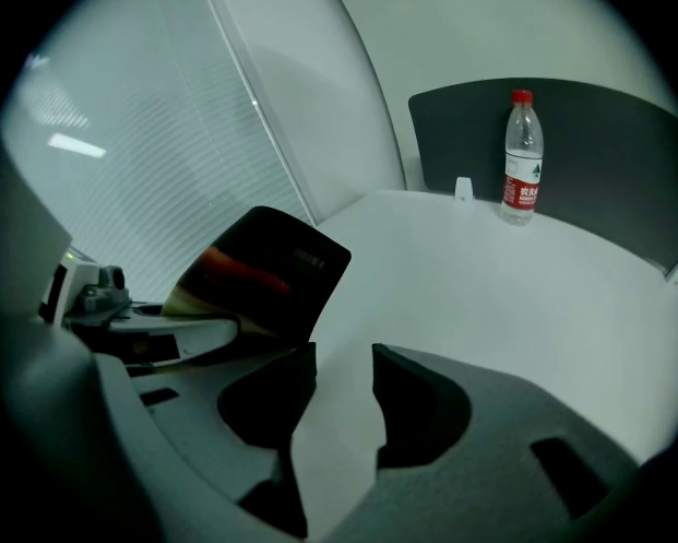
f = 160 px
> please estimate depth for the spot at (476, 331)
It's roughly 14.4 cm from the lens.
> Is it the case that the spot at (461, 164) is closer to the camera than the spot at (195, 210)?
Yes.
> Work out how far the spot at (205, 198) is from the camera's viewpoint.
About 34.9 cm from the camera.
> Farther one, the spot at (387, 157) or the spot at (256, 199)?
The more distant is the spot at (387, 157).
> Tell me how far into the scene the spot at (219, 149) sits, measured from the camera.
The spot at (219, 149) sits about 31.4 cm away.
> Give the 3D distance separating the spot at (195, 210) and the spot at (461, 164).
roughly 66.1 cm
